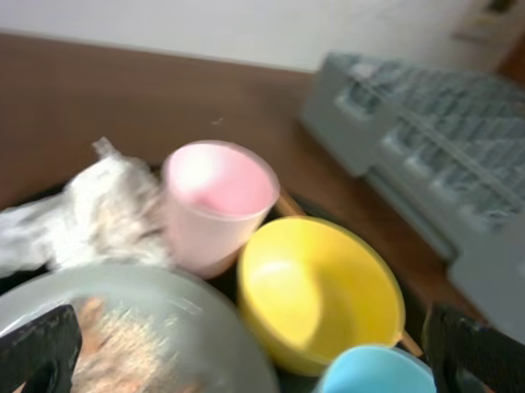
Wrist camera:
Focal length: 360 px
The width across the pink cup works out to 0.071 m.
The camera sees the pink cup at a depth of 0.285 m.
